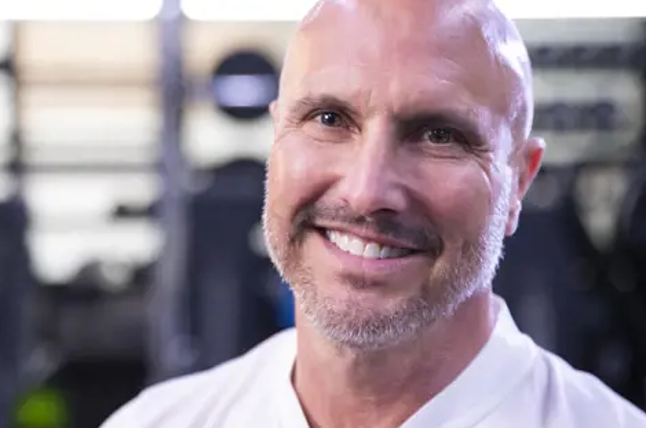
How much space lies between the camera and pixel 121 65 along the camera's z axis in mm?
5437

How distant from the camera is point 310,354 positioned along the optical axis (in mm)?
1218

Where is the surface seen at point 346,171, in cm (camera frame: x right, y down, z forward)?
(2, -4, 107)

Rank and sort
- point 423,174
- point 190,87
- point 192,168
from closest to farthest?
point 423,174, point 190,87, point 192,168

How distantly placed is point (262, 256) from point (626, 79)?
2.37 meters

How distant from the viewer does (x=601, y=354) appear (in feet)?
11.7

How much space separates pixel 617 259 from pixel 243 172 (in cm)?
124

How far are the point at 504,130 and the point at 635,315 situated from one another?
254cm

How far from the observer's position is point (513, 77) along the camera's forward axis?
43.0 inches

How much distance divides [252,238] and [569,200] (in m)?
1.06

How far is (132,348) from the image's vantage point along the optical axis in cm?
540

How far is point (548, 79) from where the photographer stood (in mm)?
4992

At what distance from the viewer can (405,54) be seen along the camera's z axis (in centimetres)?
106

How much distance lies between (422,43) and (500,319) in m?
0.35

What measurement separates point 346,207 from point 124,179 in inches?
178

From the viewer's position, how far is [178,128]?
378 centimetres

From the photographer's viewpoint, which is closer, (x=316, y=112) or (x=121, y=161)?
(x=316, y=112)

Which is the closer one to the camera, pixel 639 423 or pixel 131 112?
pixel 639 423

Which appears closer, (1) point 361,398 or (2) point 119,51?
(1) point 361,398

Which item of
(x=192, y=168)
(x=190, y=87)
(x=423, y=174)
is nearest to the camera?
(x=423, y=174)

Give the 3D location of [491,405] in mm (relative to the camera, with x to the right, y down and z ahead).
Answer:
(172, 196, 1168)

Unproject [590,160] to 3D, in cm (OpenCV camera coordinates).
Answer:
(105, -21, 449)

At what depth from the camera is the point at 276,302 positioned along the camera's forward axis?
362cm
